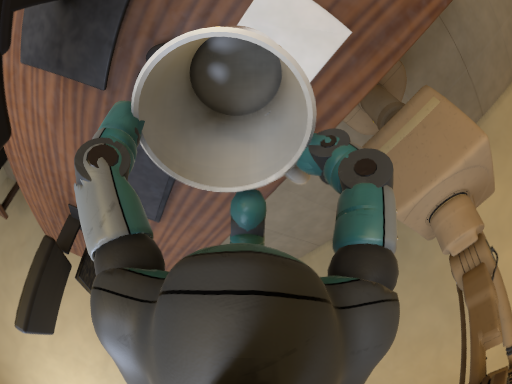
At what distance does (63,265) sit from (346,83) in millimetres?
1369

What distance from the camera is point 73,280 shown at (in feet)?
5.514

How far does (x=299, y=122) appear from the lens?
105mm

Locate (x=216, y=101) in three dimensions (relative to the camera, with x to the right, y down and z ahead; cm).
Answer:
(-3.4, -7.8, 17.0)

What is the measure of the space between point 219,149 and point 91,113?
570mm

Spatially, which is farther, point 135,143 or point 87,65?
point 87,65

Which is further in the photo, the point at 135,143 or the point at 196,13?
the point at 196,13

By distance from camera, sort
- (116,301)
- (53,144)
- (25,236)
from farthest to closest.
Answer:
(25,236)
(53,144)
(116,301)

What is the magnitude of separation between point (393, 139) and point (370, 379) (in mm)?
2054

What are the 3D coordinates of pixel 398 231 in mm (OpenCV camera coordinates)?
(1346, 373, 1661)

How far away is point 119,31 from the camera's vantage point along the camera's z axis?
30.1 cm

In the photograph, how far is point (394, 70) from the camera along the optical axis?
753 mm

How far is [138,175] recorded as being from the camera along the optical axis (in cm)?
59.0

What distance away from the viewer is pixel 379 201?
0.207ft

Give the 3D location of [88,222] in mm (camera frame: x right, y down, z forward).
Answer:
(-52, 10, 51)

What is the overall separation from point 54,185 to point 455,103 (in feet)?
8.551

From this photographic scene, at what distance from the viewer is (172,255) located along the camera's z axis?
3.565 feet

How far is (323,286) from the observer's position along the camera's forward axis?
37 millimetres

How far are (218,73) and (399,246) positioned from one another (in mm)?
2067

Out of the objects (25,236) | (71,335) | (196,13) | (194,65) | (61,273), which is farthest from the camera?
(25,236)

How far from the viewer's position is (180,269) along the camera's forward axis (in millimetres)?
33

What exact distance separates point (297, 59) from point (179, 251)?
1.017 m

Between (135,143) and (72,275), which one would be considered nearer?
(135,143)
